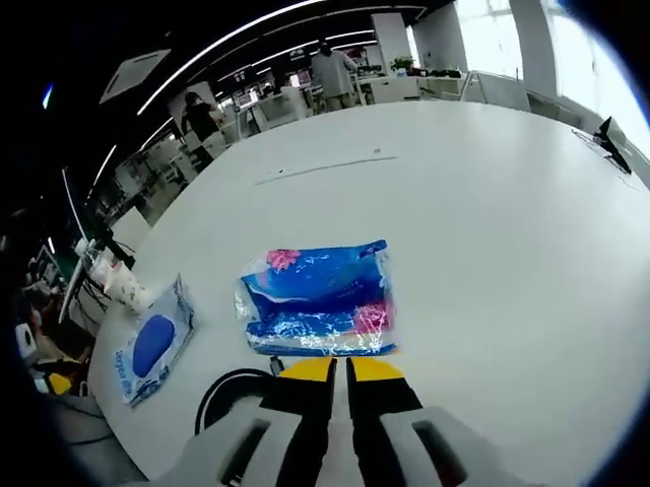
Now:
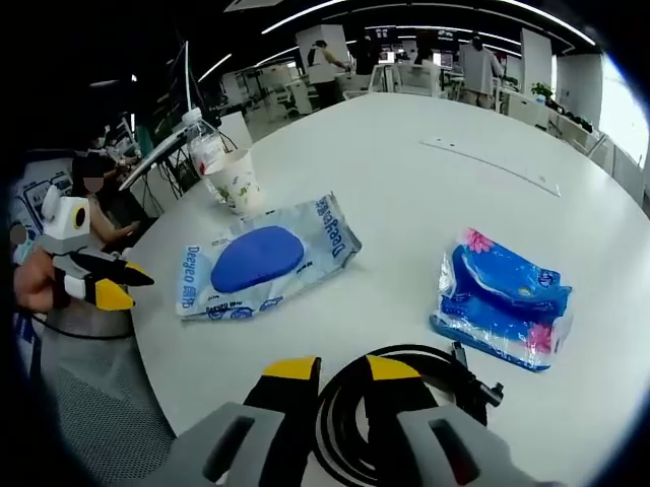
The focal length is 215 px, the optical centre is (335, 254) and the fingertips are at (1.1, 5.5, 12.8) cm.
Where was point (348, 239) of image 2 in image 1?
[186, 307]
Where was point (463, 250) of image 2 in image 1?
[250, 279]
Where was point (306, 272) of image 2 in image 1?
[174, 342]
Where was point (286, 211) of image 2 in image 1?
[159, 300]
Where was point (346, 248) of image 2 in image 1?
[187, 314]
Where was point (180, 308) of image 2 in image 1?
[125, 398]
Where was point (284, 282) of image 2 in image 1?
[167, 354]
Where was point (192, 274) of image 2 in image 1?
[123, 371]
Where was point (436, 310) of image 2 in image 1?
[248, 337]
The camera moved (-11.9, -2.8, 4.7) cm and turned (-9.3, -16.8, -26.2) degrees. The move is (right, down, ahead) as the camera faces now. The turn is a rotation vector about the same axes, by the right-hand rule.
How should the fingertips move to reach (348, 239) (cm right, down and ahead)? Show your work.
In image 1: (186, 307)
Lens distortion: too large to triangulate
Depth by eye ~ 19.2 cm
Right of the camera = (x - centre x) * depth / focal length = (348 - 335) * 19.2 / 215 = 1.2 cm
Down from the camera = (y - centre y) * depth / focal length = (239 - 254) * 19.2 / 215 = -1.3 cm
Offset = (right, down, depth) - fingertips = (1.2, -1.3, 19.2) - (1.1, 5.5, 12.8) = (0.1, -6.8, 6.4) cm
If I closed now, would that point be between the fingertips? no
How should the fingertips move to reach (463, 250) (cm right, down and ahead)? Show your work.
In image 1: (250, 279)
Lens distortion: too large to triangulate
Depth by eye ~ 14.6 cm
Right of the camera ~ 9.9 cm
Down from the camera ~ -0.3 cm
Offset = (right, down, depth) - fingertips = (9.9, -0.3, 14.6) - (1.1, 5.5, 12.8) = (8.8, -5.8, 1.8) cm
If I closed now, would that point be between the fingertips? no
